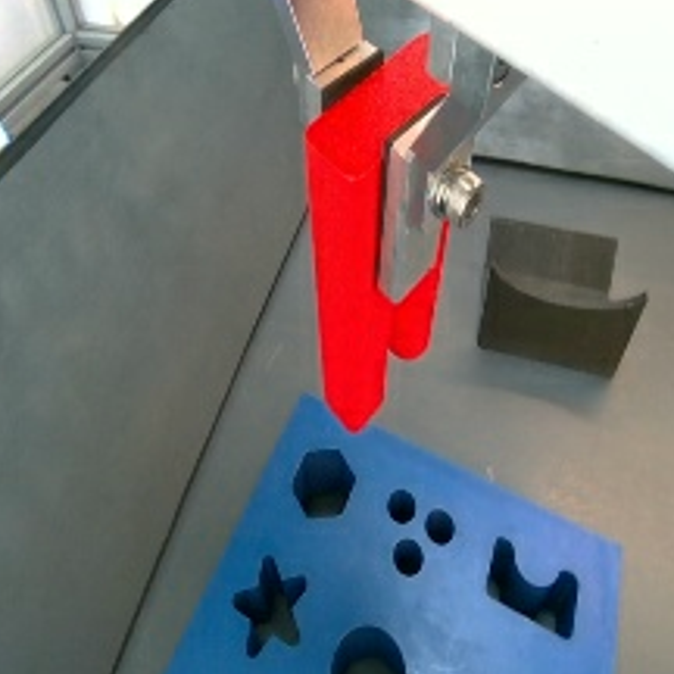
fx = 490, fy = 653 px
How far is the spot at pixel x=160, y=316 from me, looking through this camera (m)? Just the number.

0.406

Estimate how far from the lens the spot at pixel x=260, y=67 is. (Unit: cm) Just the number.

55.8

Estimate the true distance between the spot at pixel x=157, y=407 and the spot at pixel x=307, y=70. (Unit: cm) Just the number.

30.6

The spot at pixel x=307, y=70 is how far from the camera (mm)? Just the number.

128

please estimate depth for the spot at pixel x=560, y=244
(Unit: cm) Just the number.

47.8

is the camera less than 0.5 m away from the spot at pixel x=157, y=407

Yes

